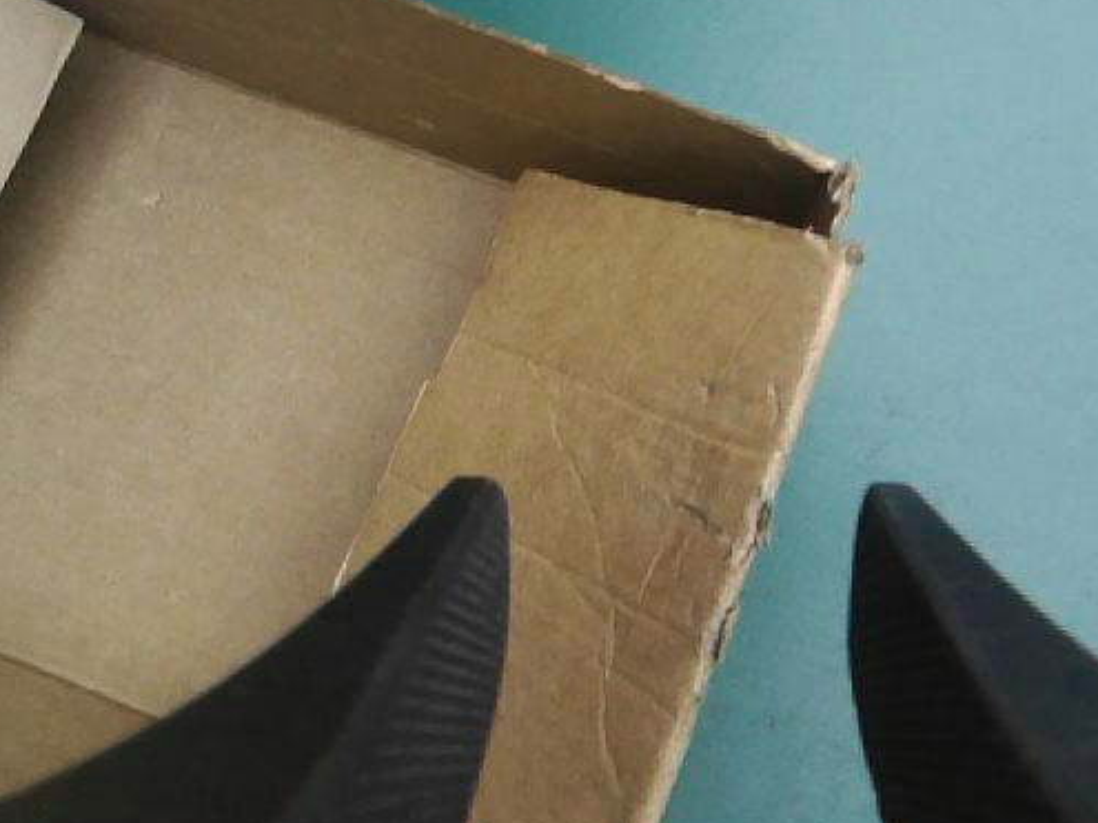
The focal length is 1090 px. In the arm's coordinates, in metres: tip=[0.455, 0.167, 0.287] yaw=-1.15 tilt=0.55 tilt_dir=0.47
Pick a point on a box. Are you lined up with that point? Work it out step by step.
Box: at (324, 249)
Going straight down, the gripper lands at: (686, 525)
Error right in the picture ≈ -0.108 m
Error up in the picture ≈ 0.074 m
Picture right, in the arm's axes = (cos(yaw), sin(yaw)) = (cos(-1.15), sin(-1.15)) = (0.408, -0.913)
Picture up, in the arm's axes = (-sin(yaw), cos(yaw)) = (0.913, 0.408)
Move = error right * picture right + error up * picture up = -0.108 * (0.408, -0.913) + 0.074 * (0.913, 0.408) = (0.023, 0.129) m
Target = tip + move = (0.455, 0.167) + (0.023, 0.129) = (0.478, 0.296) m
Distance to move = sqrt(0.023^2 + 0.129^2) = 0.131 m
Lined up (within 0.02 m)? 0.131 >= 0.02, so no
